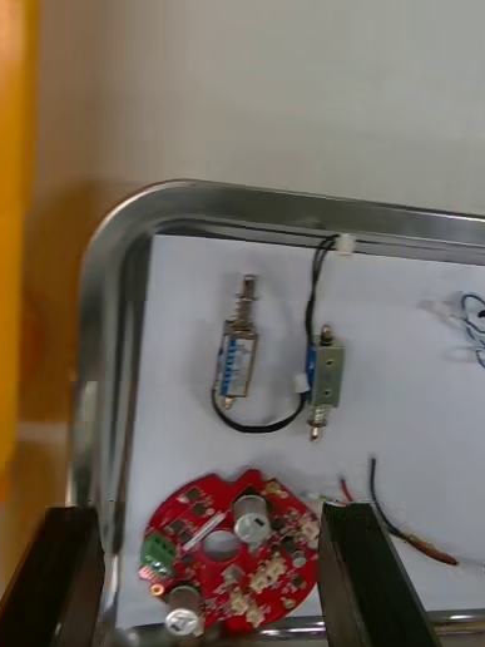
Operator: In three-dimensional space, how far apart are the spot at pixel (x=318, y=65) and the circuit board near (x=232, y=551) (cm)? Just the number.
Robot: 23
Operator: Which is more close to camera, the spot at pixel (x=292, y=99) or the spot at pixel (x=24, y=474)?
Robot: spot at pixel (x=292, y=99)
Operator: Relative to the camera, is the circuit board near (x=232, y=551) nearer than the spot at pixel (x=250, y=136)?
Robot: nope
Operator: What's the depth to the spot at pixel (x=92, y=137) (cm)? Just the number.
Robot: 18
